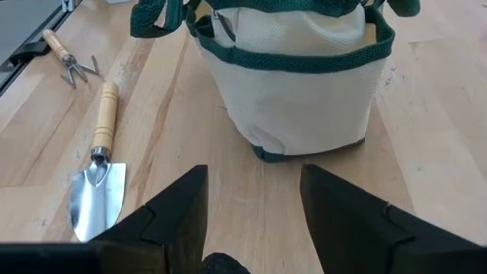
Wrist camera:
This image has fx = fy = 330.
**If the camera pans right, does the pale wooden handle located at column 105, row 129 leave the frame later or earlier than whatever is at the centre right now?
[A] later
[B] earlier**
[B]

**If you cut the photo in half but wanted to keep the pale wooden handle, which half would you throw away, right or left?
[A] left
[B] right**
[B]

